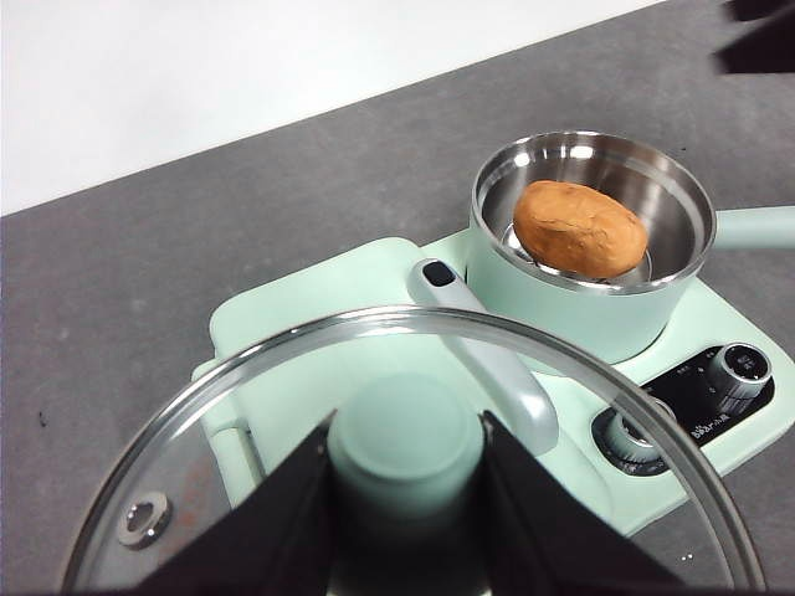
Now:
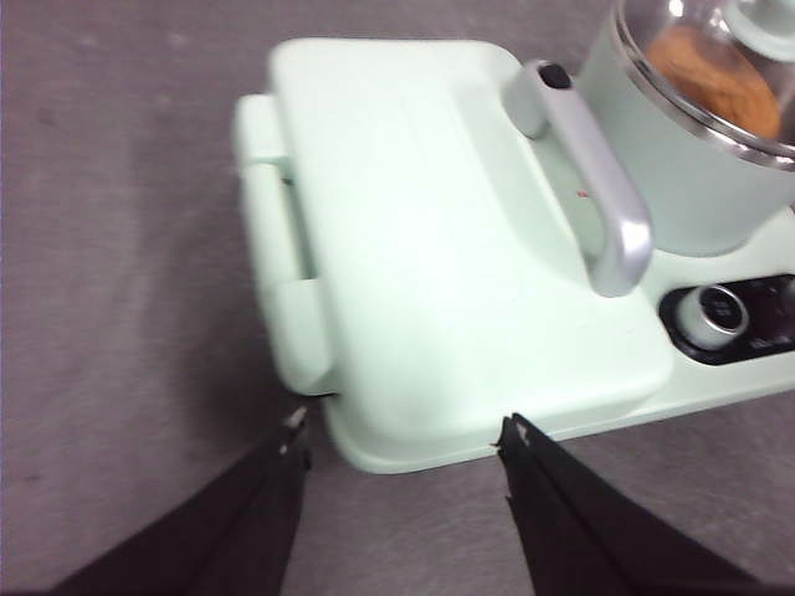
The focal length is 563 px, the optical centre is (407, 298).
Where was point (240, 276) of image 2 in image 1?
hidden
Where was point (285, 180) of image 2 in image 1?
[246, 432]
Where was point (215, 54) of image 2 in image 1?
[170, 305]
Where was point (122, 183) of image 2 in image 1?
[117, 459]
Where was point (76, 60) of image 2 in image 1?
[55, 356]
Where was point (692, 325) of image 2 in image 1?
[625, 445]
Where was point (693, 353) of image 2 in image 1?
[635, 469]
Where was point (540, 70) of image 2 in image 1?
[425, 270]
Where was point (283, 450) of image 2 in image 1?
on the gripper
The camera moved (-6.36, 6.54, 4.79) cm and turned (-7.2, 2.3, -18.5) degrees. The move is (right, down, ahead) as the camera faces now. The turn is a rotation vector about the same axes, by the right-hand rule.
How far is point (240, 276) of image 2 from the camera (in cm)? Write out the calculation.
Same point in image 1: hidden, so can't triangulate
Depth by eye ≈ 35.1 cm
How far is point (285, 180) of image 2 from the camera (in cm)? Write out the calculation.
Same point in image 1: (246, 432)
Lens distortion: small
With the camera's turn undone = (246, 432) rotated by (7.2, -2.3, 18.5) degrees = (201, 301)
Disparity in y = 301 − 180 = 121 px
Pixels from centre = 301 − 298 = 3 px
Depth = (focal length × move down − pixels from centre × move ahead) ÷ disparity = (563 × 6.54 − 3 × 4.79) ÷ 121 = (3682.02 − 14.37) ÷ 121 = 3667.65 ÷ 121 = 30.3 cm
